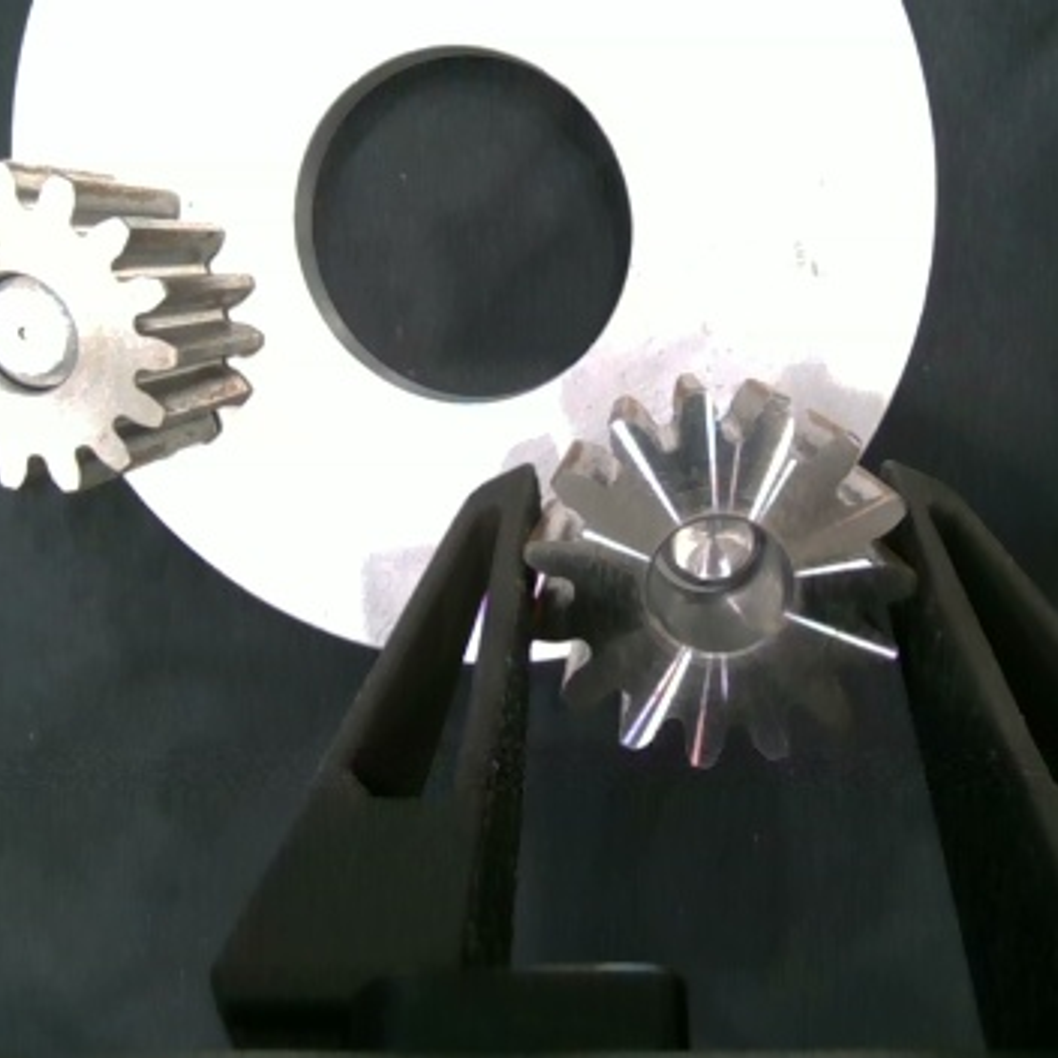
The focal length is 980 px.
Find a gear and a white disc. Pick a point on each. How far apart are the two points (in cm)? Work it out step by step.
Gear: at (70, 335), depth ≈ 12.5 cm
White disc: at (752, 94), depth ≈ 13.7 cm
Difference across the image ≈ 9.7 cm
Depth difference = 13.7 - 12.5 = 1.2 cm
Total distance = √(difference across the image² + depth difference²) = √(9.7² + 1.2²) = 9.8 cm
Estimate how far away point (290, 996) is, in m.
0.064
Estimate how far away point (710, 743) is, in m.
0.107
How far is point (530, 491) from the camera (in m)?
0.117
